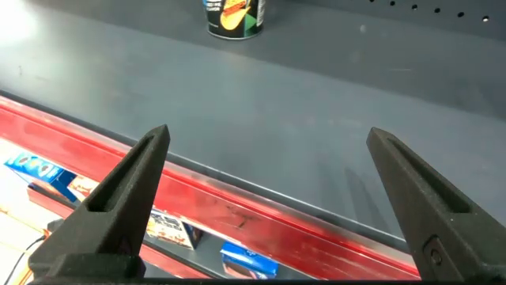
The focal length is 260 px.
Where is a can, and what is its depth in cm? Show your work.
Location: (234, 15)
Edge pixels: (207, 19), (262, 19)
Size in the image = 262 - 207 = 55 px
Actual size ≈ 5.8 cm
Distance from the camera = focal length × actual size / size in the image = 260 × 5.8 / 55 = 27.4 cm
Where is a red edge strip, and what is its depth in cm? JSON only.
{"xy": [290, 237], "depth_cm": 16.3}
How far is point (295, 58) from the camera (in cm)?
25.0
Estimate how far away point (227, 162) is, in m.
0.177
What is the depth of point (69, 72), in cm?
23.6
